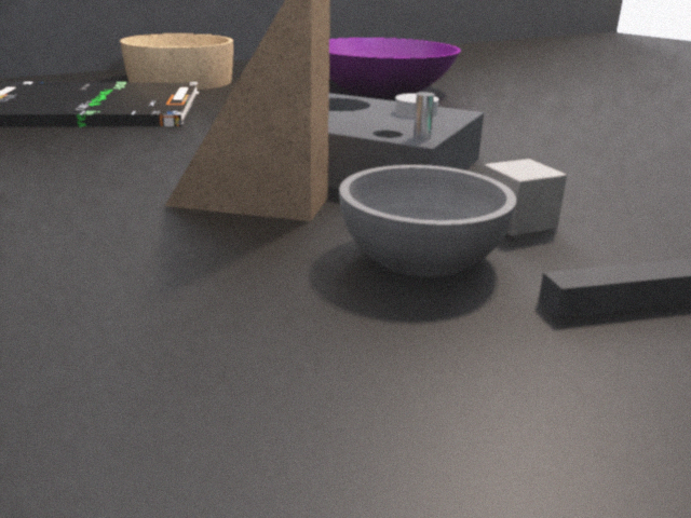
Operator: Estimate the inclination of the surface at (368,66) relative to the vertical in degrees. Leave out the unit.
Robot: 28
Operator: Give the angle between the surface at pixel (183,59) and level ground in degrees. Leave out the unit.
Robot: 87
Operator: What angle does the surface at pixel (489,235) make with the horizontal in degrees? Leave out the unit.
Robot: 80
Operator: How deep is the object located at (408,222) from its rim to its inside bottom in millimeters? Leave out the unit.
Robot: 37
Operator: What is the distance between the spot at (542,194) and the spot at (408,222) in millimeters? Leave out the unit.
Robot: 125
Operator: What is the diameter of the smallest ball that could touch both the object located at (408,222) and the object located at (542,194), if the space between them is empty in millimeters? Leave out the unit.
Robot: 19
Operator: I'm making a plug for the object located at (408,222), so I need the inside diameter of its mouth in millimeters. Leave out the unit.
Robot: 87
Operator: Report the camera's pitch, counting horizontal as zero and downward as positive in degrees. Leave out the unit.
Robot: 25
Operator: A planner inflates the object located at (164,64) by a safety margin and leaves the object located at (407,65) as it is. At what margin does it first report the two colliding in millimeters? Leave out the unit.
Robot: 101
